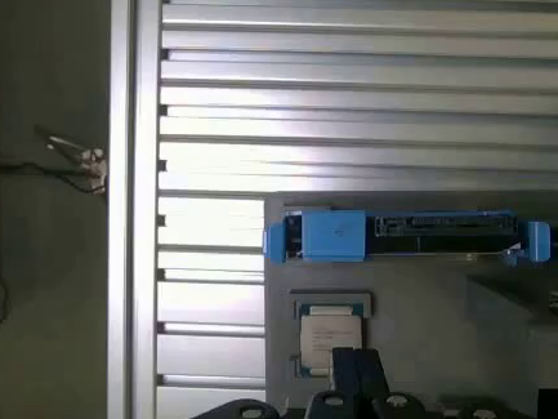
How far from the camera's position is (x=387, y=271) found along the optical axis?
14.04 inches

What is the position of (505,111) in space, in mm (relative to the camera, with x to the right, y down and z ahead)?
(162, -70, 353)

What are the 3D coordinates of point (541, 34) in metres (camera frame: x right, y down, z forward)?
(0.187, -0.124, 0.349)

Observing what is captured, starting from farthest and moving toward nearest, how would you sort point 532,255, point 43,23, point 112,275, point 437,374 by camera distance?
1. point 43,23
2. point 112,275
3. point 437,374
4. point 532,255

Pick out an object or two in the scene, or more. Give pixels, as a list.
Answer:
- cpu [327,339]

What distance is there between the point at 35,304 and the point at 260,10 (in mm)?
1115

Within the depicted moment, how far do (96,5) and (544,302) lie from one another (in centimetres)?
117.5

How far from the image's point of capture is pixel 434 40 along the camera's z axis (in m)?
0.356

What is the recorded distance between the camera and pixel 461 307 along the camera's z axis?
0.352 meters

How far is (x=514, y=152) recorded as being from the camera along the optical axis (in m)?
0.353

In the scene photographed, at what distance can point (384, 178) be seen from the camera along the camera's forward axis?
0.362m

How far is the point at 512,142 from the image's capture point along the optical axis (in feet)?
1.160

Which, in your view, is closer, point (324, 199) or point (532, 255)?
point (532, 255)

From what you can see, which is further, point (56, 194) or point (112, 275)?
point (56, 194)

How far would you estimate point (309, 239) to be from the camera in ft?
0.682

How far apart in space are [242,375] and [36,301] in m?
1.040

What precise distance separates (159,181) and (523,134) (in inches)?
10.45

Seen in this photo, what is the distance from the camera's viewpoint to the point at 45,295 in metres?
1.244
